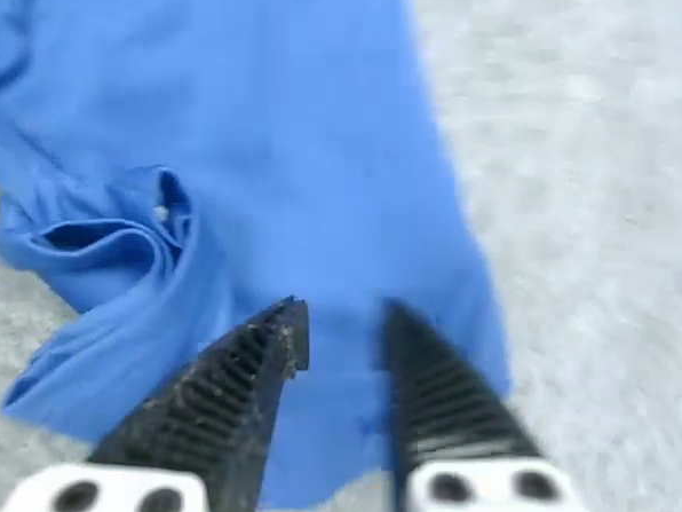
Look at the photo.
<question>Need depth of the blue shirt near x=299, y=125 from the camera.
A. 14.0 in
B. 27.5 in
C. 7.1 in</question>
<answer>C</answer>
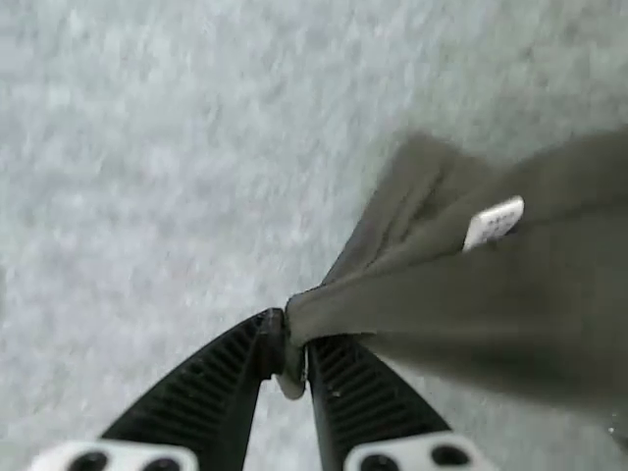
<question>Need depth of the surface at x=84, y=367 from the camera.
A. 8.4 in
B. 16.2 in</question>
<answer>A</answer>
